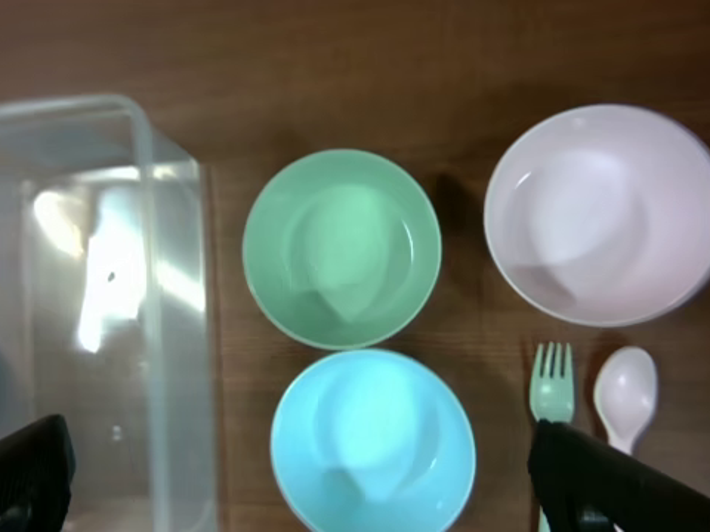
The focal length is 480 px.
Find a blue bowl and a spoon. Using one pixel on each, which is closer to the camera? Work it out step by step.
Blue bowl: pixel (372, 430), depth ≈ 31.8 cm
Spoon: pixel (624, 386), depth ≈ 27.8 cm
Compare the depths: 27.8 < 31.8
Closer to the camera: spoon
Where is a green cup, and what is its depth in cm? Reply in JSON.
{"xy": [342, 249], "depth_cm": 32.4}
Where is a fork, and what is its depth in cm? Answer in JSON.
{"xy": [552, 374], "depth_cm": 29.4}
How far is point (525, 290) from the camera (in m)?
0.277
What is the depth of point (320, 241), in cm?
32.8
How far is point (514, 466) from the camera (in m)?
0.299
